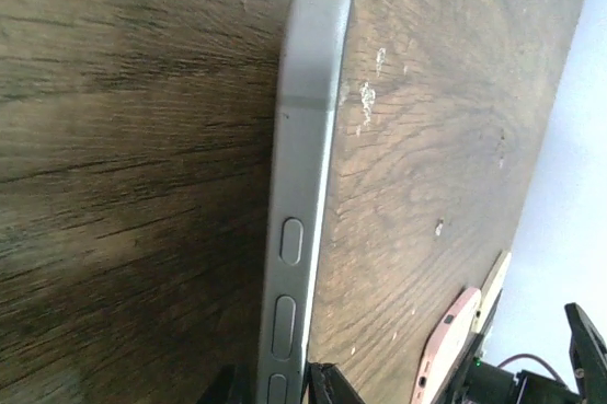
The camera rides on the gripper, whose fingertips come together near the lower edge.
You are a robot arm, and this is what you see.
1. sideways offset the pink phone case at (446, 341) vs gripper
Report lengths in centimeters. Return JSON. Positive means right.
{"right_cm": 14.7}
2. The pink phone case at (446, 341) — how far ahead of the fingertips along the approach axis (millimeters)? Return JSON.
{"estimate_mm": 228}
